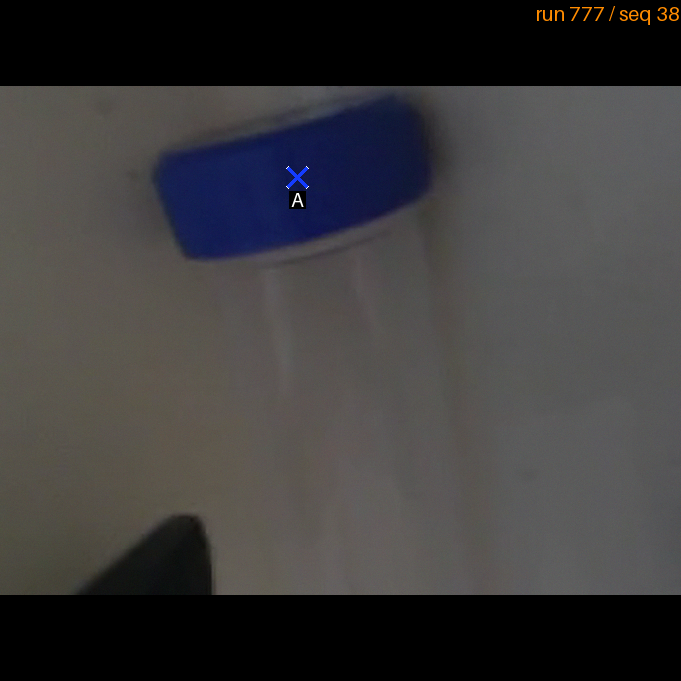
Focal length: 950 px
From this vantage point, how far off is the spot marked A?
10.1 cm.

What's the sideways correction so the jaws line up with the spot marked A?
1.7 cm left.

